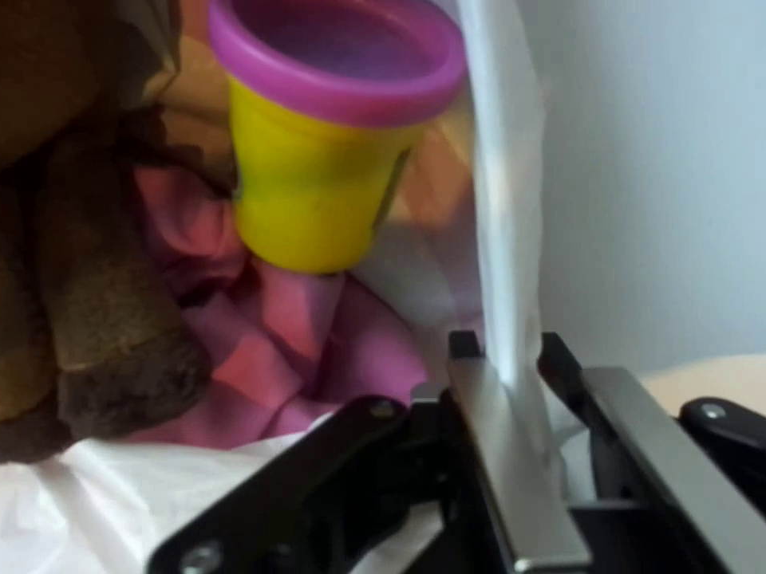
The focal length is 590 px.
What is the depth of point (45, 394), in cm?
13.4
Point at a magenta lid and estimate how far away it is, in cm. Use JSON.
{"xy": [353, 60], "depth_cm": 11.5}
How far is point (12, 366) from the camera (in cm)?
12.8
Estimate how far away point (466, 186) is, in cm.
15.8
